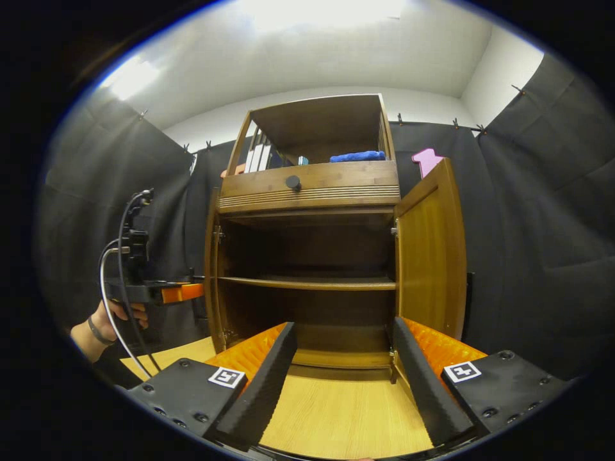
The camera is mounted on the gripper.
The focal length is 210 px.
the spot at (218,234) compared to the spot at (470,184), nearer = spot at (218,234)
camera proximity the spot at (252,147) vs the spot at (393,102) = spot at (252,147)
the spot at (355,109) z distance from camera (cm) = 78.4
the spot at (488,265) depth estimate (cm) = 73.1
